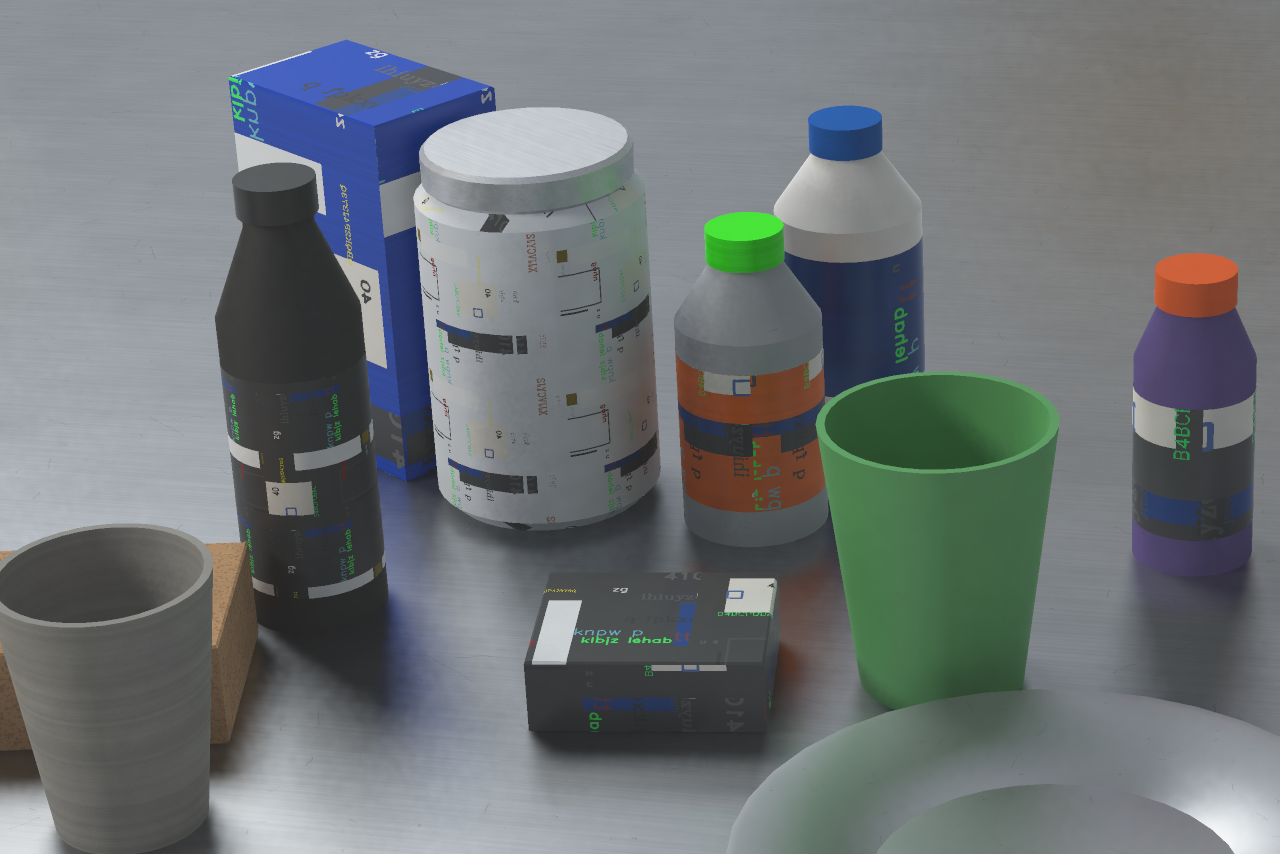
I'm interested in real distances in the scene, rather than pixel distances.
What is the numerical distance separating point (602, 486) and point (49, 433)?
0.27 m

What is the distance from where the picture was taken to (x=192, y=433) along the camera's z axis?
1.42 meters

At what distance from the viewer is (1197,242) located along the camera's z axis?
1.55 metres

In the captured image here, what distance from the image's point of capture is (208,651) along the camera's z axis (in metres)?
1.10

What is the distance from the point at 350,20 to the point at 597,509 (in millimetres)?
689

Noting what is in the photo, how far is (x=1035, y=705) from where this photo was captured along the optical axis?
114.4 centimetres

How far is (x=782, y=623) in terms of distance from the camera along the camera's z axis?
4.055ft

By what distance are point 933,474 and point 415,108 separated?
1.007ft

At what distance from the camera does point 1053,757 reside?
1.12 metres

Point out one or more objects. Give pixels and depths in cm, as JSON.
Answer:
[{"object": "cup", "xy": [939, 529], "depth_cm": 112.6}]

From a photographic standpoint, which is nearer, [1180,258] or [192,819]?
[192,819]

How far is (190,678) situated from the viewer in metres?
1.09

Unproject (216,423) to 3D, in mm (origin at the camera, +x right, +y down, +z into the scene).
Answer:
(-180, -1, 1426)

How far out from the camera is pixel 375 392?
1358mm

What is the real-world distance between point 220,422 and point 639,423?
0.21 meters

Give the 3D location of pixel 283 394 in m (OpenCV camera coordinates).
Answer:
(-0.128, -0.012, 1.207)

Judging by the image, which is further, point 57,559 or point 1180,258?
point 1180,258

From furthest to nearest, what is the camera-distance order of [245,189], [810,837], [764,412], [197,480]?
[197,480] → [764,412] → [245,189] → [810,837]
